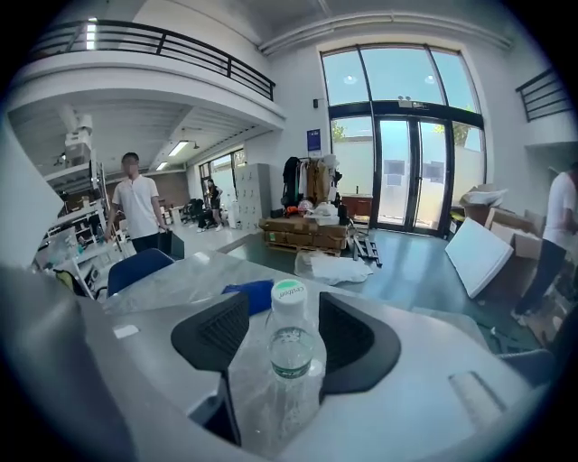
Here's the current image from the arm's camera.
Could you figure out which of the point at x=362, y=190 and the point near x=253, y=295 is farther away? Tell me briefly. That's the point at x=362, y=190.
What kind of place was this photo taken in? It was taken in a large indoor workspace with a balcony and tall glass doors.
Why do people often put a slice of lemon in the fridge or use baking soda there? They do it to help reduce unpleasant smells.
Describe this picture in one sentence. A gripper with two black fingers is around a clear plastic bottle on a table, in a bright, high-ceilinged room with people, clothes on a rack and cardboard boxes.
What distance separates the point at x=231, y=238 from the camera? Tell me briefly. Depth: 10.2 feet.
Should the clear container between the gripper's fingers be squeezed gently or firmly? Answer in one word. Gently
